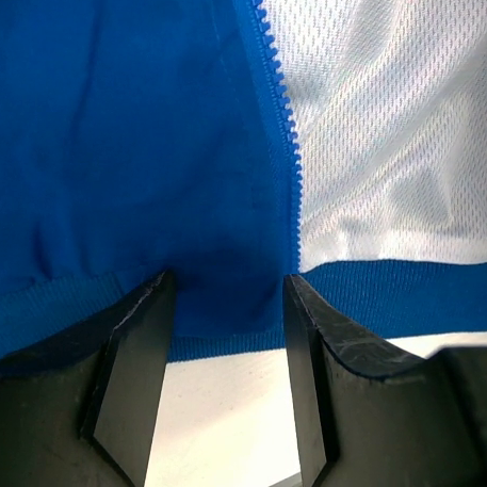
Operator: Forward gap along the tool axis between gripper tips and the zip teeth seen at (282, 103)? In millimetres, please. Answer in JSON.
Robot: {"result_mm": 35}
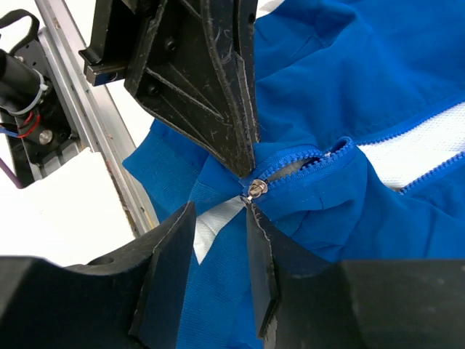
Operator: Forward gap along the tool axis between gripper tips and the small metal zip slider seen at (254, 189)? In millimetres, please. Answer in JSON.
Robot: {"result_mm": 19}
